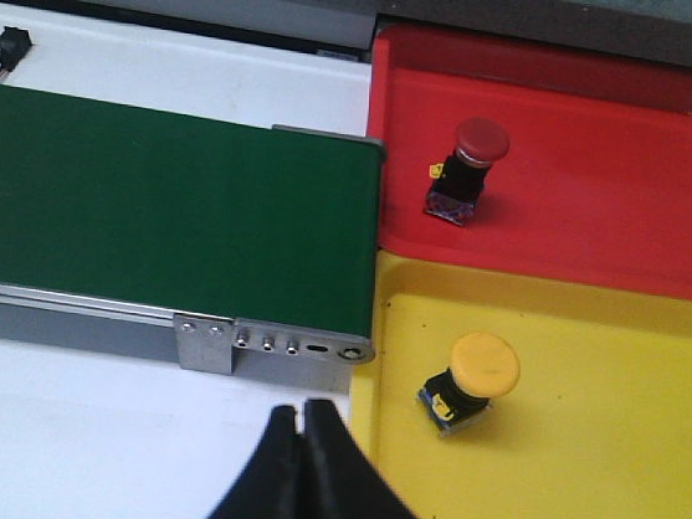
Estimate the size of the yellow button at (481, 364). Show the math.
Real size: about 3.6 cm
Endpoints: (451, 360), (519, 370)
Size in the image = sqrt((519 - 451)^2 + (370 - 360)^2) = 69 px
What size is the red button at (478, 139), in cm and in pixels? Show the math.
Real size: about 3.5 cm
Endpoints: (457, 139), (508, 139)
Size in the image = 508 - 457 = 51 px
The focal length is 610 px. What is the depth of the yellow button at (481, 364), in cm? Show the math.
Distance = focal length * real size / size in the image = 610 * 3.6 / 69 = 31.8 cm
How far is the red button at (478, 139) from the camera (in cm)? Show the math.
Distance = focal length * real size / size in the image = 610 * 3.5 / 51 = 41.9 cm
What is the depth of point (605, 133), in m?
0.54
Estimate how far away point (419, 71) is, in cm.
56.3
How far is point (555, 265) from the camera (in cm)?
45.9
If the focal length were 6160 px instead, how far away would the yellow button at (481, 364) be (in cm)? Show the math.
Distance = focal length * real size / size in the image = 6160 * 3.6 / 69 = 321.4 cm
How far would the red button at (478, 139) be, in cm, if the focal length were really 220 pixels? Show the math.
Distance = focal length * real size / size in the image = 220 * 3.5 / 51 = 15.1 cm
